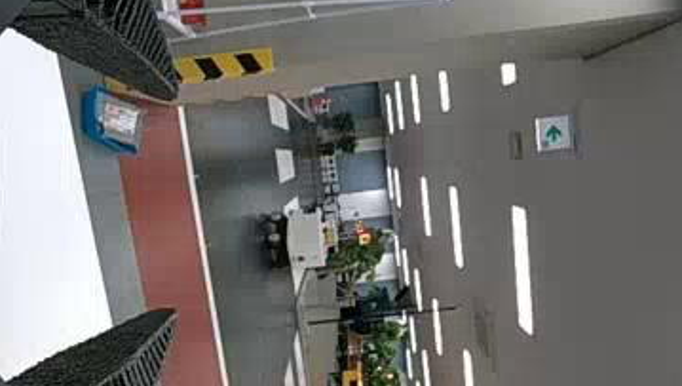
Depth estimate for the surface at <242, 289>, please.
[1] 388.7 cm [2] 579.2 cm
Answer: 1
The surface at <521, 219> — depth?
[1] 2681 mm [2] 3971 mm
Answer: 2
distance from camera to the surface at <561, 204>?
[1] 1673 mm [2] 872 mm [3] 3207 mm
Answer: 3
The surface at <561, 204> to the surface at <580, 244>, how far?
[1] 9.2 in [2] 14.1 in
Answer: 2
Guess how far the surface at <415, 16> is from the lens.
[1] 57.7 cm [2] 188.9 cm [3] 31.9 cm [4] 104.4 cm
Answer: 2
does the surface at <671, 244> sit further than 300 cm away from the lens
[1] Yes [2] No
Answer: 2
